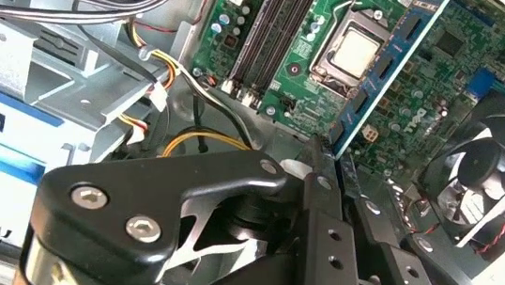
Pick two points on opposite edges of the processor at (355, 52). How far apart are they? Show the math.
Physical size ≈ 3.4 cm
Edges: (344, 72), (365, 35)
Size in pixels = √((365 − 344)² + (72 − 35)²) = 43 px
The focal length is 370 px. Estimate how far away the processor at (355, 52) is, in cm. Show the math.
Distance = focal length × physical size / size in pixels = 370 × 3.4 / 43 = 29.3 cm
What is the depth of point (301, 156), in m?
0.158
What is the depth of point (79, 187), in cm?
7.6
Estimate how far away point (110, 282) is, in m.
0.072
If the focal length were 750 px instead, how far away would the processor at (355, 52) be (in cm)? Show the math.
Distance = focal length × physical size / size in pixels = 750 × 3.4 / 43 = 59.3 cm
